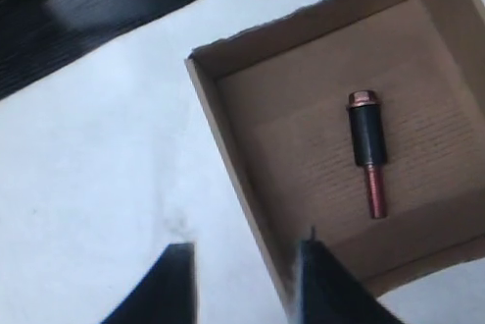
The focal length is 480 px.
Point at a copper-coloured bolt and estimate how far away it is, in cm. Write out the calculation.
Position in the image: (364, 116)
Edges: (361, 91), (379, 218)
Size in the image = sqrt((379 - 361)^2 + (218 - 91)^2) = 128 px
True size: about 7.4 cm
Distance from the camera = focal length * true size / size in the image = 480 * 7.4 / 128 = 27.8 cm
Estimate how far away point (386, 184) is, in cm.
28.3
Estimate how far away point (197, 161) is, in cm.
30.2
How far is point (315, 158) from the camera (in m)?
0.290
